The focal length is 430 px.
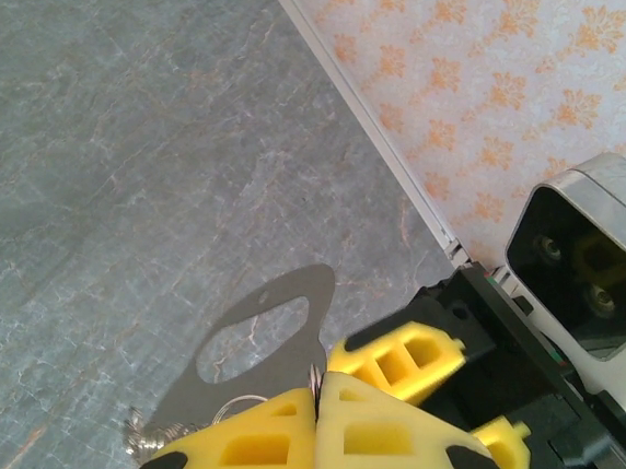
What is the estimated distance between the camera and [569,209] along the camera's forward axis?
0.116m

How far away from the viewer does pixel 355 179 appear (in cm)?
61.8

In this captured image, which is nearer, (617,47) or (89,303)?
(89,303)

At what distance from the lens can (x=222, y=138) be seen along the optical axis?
52.6cm

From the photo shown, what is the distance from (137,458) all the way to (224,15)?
54.3 centimetres

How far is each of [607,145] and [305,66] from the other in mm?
422

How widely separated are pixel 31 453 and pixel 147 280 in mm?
169

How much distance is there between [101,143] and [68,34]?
0.132m

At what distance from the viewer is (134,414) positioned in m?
0.386

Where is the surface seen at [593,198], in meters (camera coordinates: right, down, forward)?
(0.073, -0.009, 0.111)

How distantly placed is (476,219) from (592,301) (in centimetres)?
63.7

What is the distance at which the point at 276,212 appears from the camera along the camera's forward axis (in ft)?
1.746

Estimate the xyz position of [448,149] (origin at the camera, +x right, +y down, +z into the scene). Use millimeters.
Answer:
(220, -139, 702)

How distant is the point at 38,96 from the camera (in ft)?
1.411

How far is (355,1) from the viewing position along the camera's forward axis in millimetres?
690

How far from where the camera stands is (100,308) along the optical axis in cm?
39.9

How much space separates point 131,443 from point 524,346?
36.2 cm

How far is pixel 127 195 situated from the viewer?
1.460ft

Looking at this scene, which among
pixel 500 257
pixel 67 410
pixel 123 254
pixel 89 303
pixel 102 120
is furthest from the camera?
pixel 500 257

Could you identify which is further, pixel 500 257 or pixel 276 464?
pixel 500 257

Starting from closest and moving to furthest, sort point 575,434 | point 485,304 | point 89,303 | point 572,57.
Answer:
1. point 575,434
2. point 485,304
3. point 89,303
4. point 572,57

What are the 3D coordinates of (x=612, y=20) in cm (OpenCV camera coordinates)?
(34.1, -24.4, 49.0)
